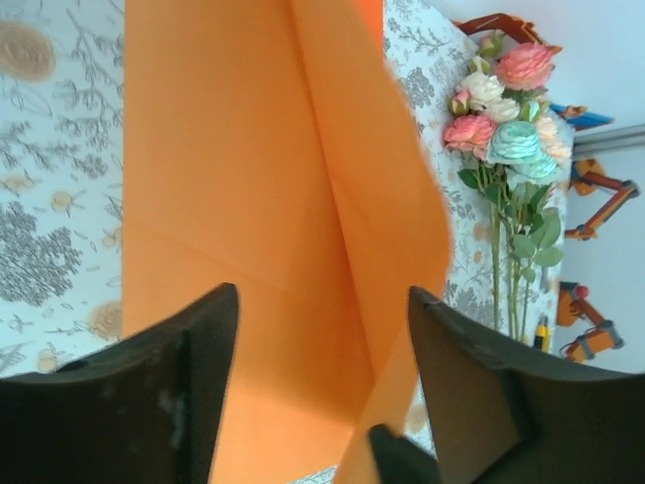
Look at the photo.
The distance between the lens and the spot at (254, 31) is 14.9 inches.
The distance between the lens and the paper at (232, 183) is 14.4 inches.
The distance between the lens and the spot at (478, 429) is 3.1 inches.
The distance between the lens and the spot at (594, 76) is 25.4 inches.
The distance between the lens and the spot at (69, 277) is 11.5 inches.
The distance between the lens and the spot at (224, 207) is 14.3 inches.
